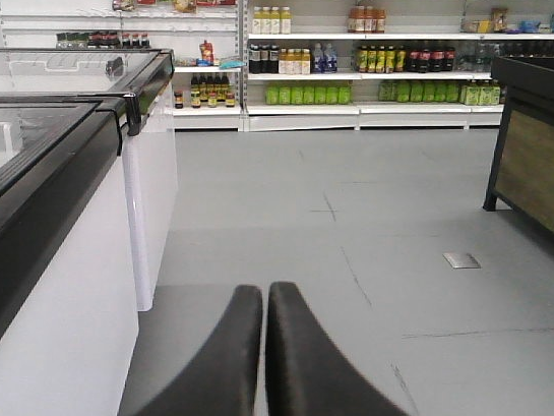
* **the point at (536, 248) distance from lens:** 2.19m
* **the point at (490, 385) distance from viewpoint:** 1.44m
* **viewer distance to the stocked shelves seen at (361, 61):** 3.89m
* **depth to the point at (341, 221):** 2.39m
* **greater camera distance (the point at (472, 222), the point at (234, 161)):** The point at (234, 161)
* **depth reading for the point at (526, 314):** 1.75m
* **straight-line distance the stocked shelves seen at (361, 61) to the point at (472, 222):** 1.92m
* **Euclidean distance the point at (536, 248) to the point at (526, 314):** 0.54m
